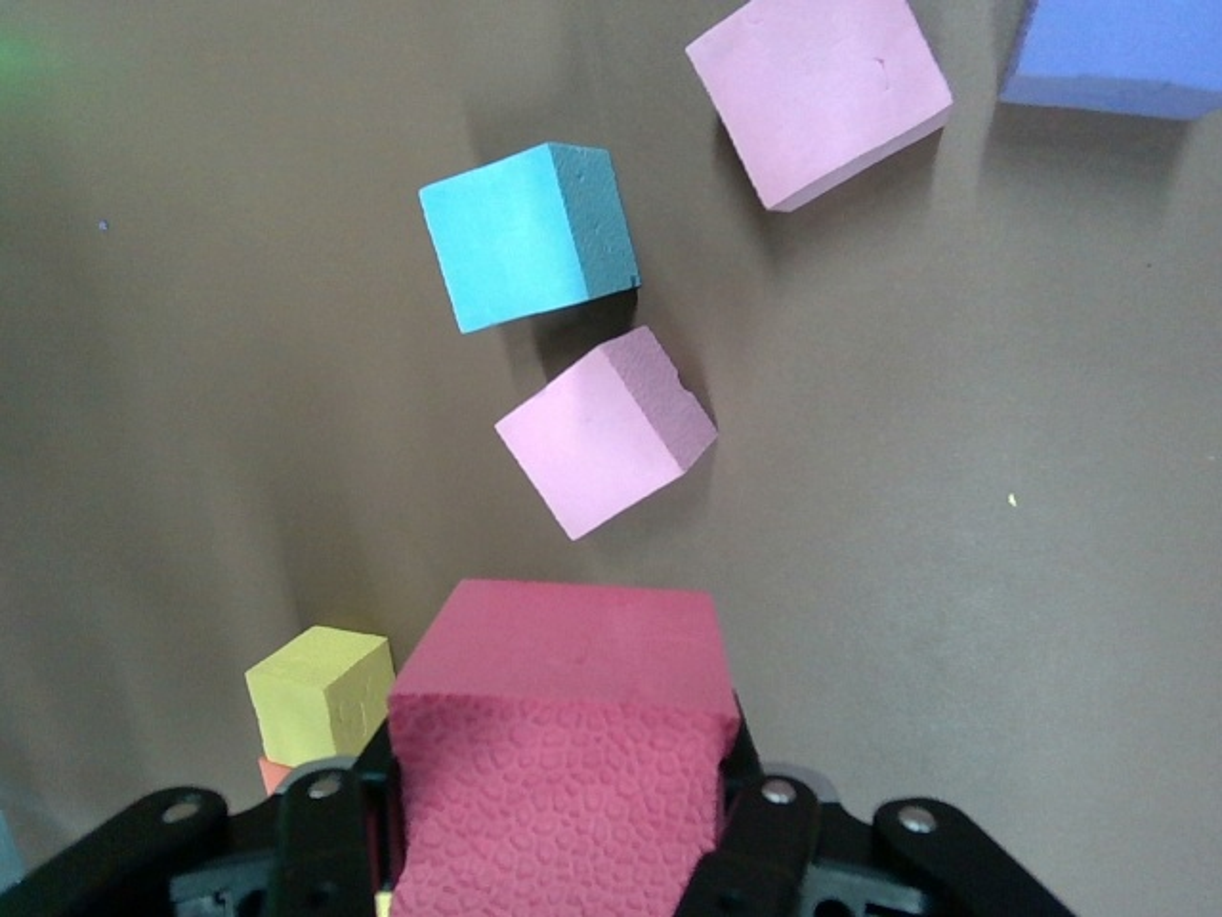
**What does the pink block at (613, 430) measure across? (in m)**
0.074 meters

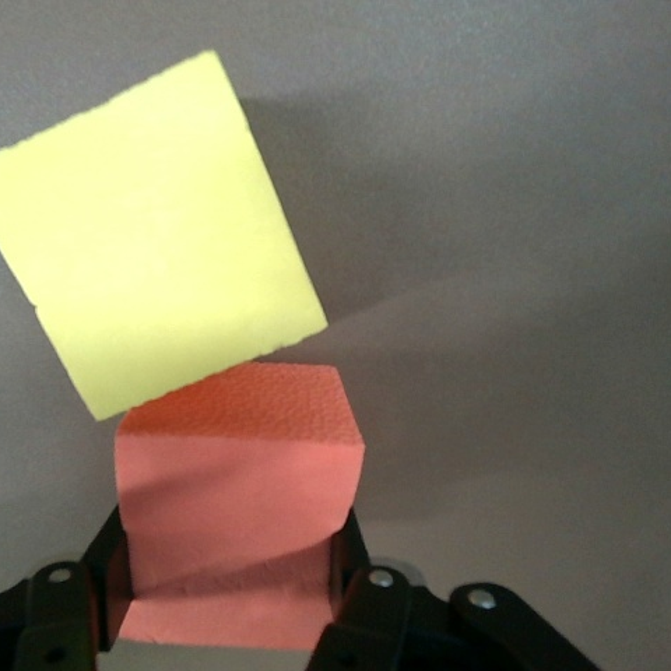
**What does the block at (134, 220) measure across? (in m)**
0.057 meters

